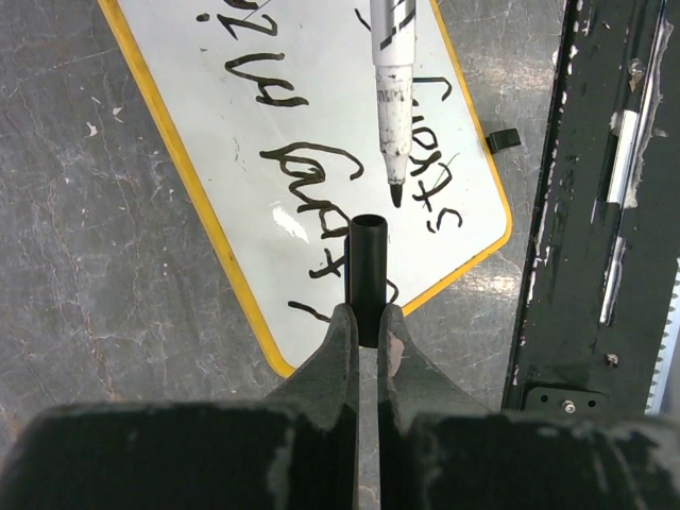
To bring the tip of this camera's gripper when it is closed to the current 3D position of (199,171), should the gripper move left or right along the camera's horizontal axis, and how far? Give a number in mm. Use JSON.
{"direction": "left", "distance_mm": 71}

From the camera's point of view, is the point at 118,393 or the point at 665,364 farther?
the point at 118,393

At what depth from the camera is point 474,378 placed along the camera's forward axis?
14.96 inches

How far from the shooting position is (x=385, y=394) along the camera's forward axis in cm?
8.0

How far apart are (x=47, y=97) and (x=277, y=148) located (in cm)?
24.9

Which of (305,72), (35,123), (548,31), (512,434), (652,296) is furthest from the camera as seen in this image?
(35,123)

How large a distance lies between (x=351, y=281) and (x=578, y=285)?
291 millimetres

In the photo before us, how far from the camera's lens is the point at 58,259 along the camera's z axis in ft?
1.29

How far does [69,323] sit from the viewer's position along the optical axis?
40.5cm

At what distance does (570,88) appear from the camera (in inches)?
13.00

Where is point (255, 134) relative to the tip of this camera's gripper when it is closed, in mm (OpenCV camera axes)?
(-50, -77, 75)

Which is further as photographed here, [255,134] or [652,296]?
[652,296]

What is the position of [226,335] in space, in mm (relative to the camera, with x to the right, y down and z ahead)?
(-94, 67, 393)

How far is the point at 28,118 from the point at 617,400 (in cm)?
52.6

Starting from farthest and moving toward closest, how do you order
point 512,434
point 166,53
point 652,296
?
point 652,296
point 166,53
point 512,434

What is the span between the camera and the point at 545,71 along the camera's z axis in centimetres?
33.0

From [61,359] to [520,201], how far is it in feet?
1.34

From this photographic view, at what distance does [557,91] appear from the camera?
33.2 centimetres

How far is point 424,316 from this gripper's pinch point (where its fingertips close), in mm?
235

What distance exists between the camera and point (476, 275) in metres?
0.36

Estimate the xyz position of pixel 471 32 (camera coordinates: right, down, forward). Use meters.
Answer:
(0.097, -0.164, 0.330)

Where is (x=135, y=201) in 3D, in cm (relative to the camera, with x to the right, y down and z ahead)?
(-16.2, -4.3, 37.9)

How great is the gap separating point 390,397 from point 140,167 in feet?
1.15

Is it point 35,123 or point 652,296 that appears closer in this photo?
point 652,296

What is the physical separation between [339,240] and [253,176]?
55 mm

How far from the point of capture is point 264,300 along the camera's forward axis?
0.710ft

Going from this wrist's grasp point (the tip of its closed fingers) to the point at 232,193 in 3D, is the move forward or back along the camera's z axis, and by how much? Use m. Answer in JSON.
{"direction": "forward", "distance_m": 0.065}
